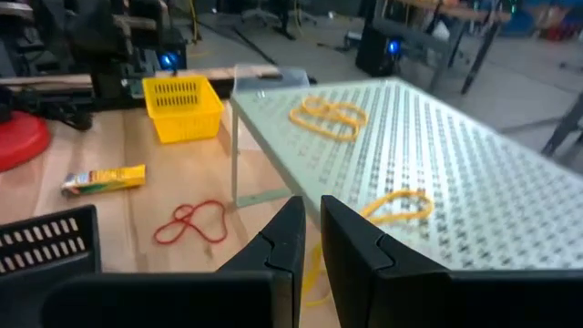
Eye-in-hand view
Depth of the surface at 301,191 from the viewer?
200 millimetres from the camera.
How far is the surface at 232,104 from me, looking through this camera?
Looks like 304 millimetres.
Does the surface at 465,256 appear deeper in the image than the surface at 363,290?
Yes.
